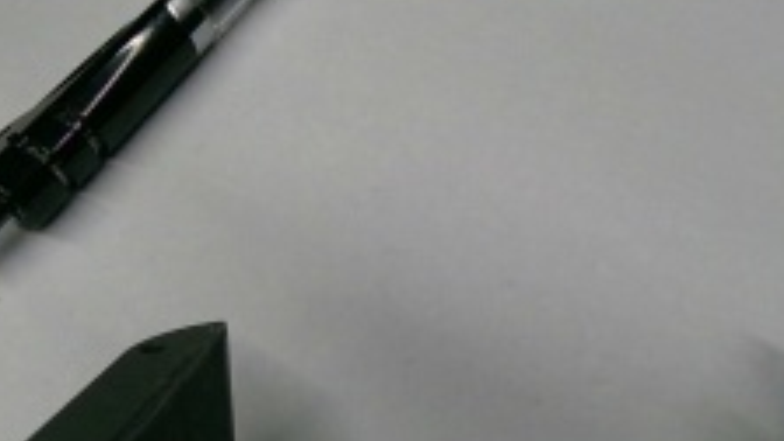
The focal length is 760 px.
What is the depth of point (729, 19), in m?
0.147
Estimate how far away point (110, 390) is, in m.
0.072
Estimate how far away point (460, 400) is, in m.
0.108
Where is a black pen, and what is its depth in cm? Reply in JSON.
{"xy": [54, 145], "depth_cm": 11.9}
